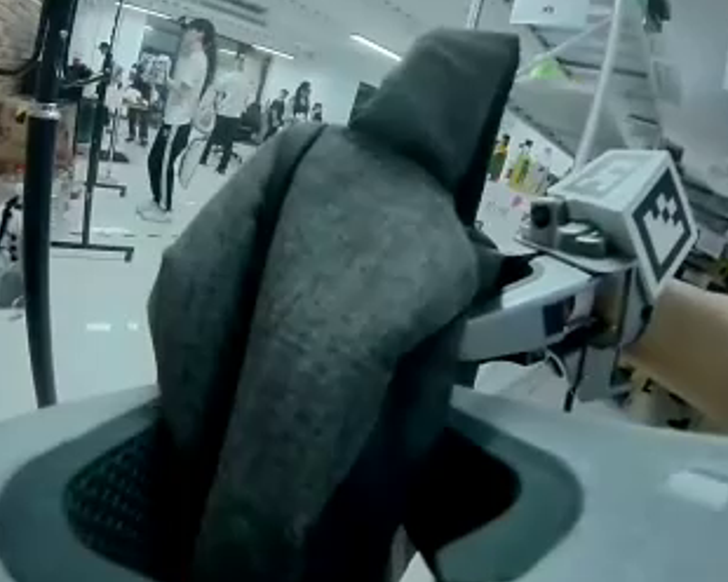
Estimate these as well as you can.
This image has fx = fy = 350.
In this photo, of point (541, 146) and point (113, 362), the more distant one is point (541, 146).
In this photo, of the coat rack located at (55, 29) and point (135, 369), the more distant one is point (135, 369).
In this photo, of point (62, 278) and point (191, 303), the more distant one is point (62, 278).
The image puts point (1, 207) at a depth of 96.6 cm.
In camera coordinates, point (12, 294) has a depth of 106.7 cm.
